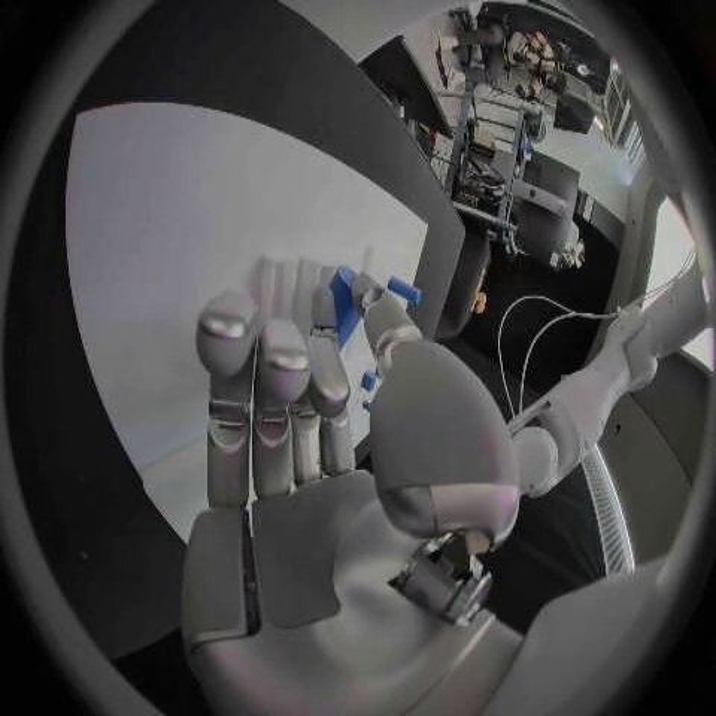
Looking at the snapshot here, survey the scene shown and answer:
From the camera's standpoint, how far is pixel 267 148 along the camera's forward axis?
8.4 centimetres

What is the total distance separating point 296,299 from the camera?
147mm

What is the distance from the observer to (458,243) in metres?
0.501

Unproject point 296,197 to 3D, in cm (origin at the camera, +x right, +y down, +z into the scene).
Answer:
(-3.7, -8.4, 11.3)

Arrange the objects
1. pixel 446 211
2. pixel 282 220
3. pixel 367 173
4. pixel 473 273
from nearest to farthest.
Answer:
pixel 282 220, pixel 367 173, pixel 446 211, pixel 473 273

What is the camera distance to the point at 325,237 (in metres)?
0.146

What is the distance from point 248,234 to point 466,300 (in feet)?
4.940

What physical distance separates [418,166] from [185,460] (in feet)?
1.130

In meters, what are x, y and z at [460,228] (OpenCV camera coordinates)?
(0.296, -0.284, 0.466)

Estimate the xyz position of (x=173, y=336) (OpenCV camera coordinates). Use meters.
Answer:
(-0.102, -0.009, 0.087)

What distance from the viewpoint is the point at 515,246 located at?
2.849ft

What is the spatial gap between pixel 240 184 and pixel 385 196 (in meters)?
0.144

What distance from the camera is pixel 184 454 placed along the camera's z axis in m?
0.112

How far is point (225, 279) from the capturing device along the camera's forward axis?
0.331 ft

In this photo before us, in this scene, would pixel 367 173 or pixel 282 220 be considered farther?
pixel 367 173

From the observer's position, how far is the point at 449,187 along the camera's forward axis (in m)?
0.976

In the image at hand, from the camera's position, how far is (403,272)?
0.276 metres

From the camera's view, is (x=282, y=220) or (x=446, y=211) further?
(x=446, y=211)

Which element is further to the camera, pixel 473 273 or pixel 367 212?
pixel 473 273

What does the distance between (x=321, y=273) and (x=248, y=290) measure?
62 millimetres

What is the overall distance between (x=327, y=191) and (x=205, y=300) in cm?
10.3

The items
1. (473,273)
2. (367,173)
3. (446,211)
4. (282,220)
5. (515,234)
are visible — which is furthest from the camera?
(473,273)

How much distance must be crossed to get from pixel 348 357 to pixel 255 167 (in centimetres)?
18.5
